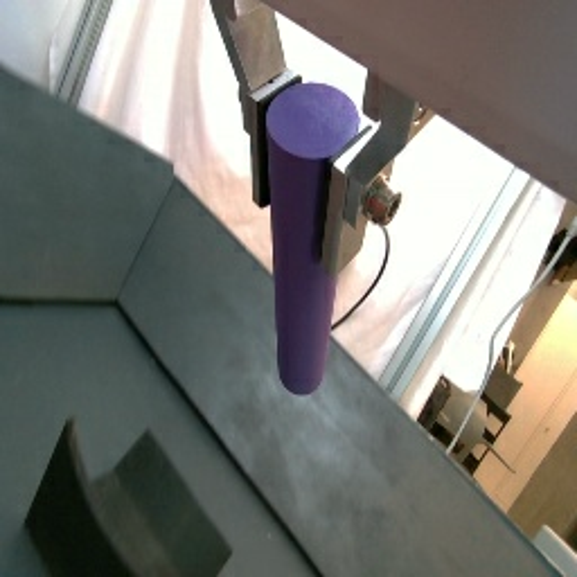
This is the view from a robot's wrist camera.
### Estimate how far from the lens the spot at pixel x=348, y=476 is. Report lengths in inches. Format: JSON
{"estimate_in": 17.8}

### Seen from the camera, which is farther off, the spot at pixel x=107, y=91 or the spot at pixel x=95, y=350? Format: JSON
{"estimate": "spot at pixel x=107, y=91"}

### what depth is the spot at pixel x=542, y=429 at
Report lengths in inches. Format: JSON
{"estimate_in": 132.8}

